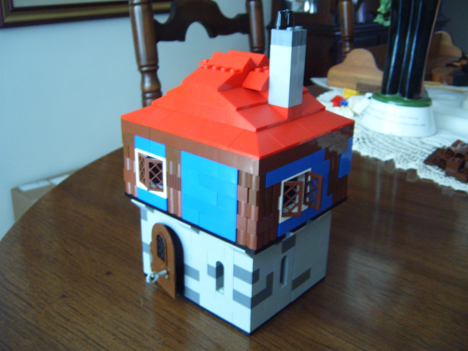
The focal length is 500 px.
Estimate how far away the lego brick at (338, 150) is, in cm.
35.5
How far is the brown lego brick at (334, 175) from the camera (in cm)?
35.9
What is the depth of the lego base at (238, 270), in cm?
39.3
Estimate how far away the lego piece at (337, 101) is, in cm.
98.5
